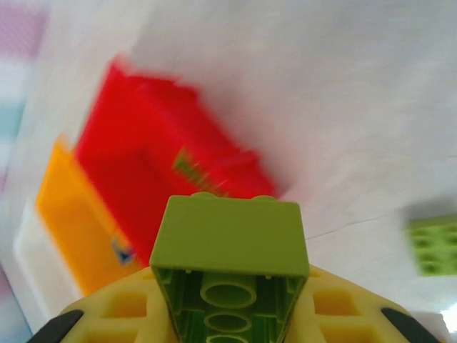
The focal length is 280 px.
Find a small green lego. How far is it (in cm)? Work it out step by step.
Position in the image: (433, 235)
Edge pixels: (432, 218), (432, 275)
Size in pixels = 275 - 218 = 57 px
Actual size: about 3.5 cm
Distance from the camera = focal length * actual size / size in pixels = 280 * 3.5 / 57 = 17.2 cm
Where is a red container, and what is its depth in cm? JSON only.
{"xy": [151, 146], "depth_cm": 31.7}
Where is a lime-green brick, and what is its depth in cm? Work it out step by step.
Position in the image: (230, 266)
Edge pixels: (151, 267), (308, 267)
Size in pixels = 308 - 151 = 157 px
Actual size: about 3.2 cm
Distance from the camera = focal length * actual size / size in pixels = 280 * 3.2 / 157 = 5.7 cm
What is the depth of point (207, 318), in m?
0.07
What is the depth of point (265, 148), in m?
0.24
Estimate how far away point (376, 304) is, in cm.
6.3
